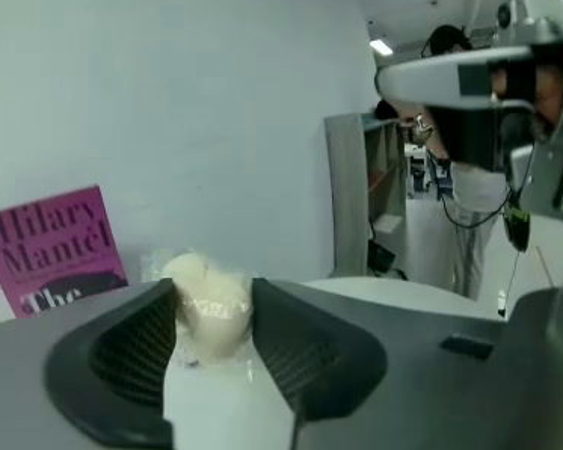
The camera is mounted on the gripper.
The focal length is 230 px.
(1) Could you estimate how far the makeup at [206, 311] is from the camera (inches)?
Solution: 3.9 in
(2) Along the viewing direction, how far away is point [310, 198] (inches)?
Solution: 29.3 in
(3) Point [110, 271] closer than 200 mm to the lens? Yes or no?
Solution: no
